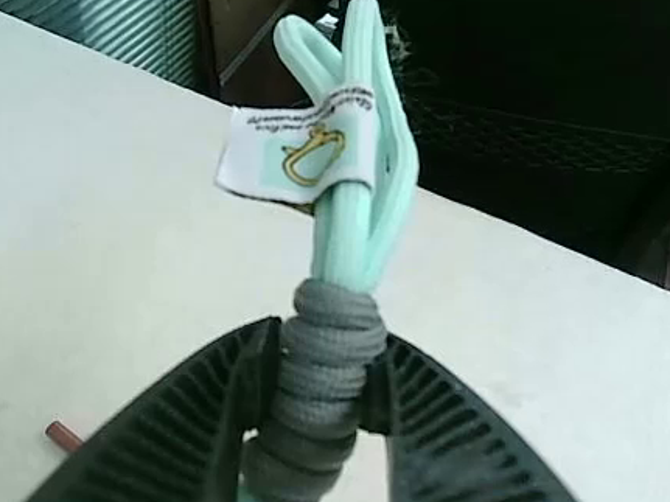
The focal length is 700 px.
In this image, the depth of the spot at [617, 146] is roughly 66.9 cm.
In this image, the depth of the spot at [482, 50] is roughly 64.3 cm.
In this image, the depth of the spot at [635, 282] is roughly 50.8 cm.
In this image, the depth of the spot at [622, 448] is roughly 42.0 cm.
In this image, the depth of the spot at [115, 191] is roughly 50.3 cm.
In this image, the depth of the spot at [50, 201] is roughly 49.0 cm.
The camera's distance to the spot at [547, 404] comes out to 43.3 cm.
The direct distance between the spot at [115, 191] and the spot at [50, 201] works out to 4.3 cm.
